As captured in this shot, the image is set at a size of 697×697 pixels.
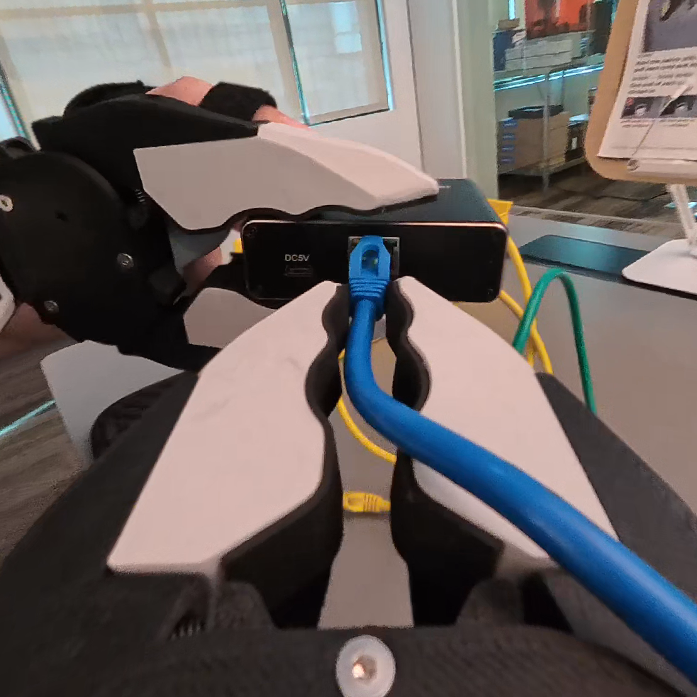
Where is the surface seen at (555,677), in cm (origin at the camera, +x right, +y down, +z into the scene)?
(2.0, 3.2, 5.1)

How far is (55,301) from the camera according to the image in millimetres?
192

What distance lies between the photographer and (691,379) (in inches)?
16.41

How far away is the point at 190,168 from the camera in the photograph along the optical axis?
0.500 feet

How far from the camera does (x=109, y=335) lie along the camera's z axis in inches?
7.78

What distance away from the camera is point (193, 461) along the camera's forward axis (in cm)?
8.0

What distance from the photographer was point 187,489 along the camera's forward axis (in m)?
0.076

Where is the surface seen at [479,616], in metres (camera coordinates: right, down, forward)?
(0.015, 0.030, 0.059)

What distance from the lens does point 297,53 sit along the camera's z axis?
3.040 metres

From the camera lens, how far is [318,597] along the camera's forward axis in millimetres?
303

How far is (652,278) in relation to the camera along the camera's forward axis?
1.898 feet
